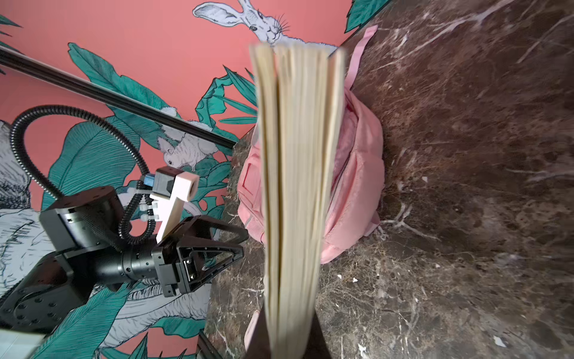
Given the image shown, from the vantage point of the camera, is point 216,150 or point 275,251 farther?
point 216,150

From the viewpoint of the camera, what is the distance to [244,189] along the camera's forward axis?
558 millimetres

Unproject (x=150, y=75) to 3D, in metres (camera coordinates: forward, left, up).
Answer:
(0.634, 0.424, 0.327)

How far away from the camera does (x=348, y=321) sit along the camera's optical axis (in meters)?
0.294

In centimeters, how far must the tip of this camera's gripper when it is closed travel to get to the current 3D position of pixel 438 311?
21.8

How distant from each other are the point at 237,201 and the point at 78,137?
54.6 centimetres

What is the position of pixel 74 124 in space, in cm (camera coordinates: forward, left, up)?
(65.1, 68.3, 18.8)

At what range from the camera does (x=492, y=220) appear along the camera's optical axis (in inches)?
7.76

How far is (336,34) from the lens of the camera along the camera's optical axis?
18.37 inches

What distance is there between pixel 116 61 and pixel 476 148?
86.0 cm

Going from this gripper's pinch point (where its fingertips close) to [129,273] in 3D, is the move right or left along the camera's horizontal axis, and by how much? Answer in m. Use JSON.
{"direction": "left", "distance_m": 0.202}

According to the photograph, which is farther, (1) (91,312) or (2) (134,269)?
(1) (91,312)

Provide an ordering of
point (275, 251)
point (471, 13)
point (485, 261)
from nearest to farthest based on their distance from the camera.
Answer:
point (275, 251)
point (485, 261)
point (471, 13)

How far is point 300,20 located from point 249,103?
0.316 m

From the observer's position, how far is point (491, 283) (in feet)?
0.618

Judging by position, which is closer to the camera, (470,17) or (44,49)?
(470,17)

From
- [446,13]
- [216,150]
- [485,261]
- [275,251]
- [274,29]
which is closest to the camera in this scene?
[275,251]

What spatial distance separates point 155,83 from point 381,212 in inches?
29.92

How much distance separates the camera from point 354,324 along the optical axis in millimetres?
285

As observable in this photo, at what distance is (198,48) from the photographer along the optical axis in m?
0.534

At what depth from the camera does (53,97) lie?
0.635 meters

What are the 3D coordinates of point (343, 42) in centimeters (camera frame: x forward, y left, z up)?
(47.7, -13.9, 31.9)

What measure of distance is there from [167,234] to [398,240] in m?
0.303

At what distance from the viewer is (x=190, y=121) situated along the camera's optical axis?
83.5 centimetres

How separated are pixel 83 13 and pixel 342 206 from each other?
28.57 inches

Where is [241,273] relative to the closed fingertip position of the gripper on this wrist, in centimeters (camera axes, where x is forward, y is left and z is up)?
(49.8, 12.6, -18.9)

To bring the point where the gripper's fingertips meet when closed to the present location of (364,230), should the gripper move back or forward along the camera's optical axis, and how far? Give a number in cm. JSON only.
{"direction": "forward", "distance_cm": 18.4}
